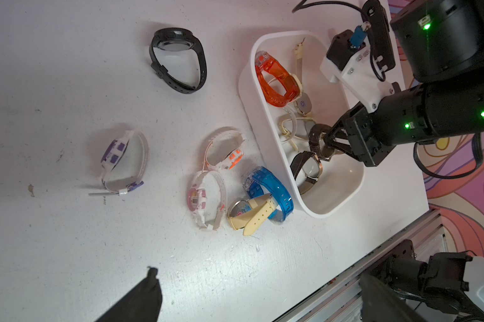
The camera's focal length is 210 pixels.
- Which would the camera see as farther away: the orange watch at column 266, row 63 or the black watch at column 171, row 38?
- the orange watch
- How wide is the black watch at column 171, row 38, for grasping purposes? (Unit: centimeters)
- 6.7 cm
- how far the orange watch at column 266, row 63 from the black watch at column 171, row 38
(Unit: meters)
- 0.128 m
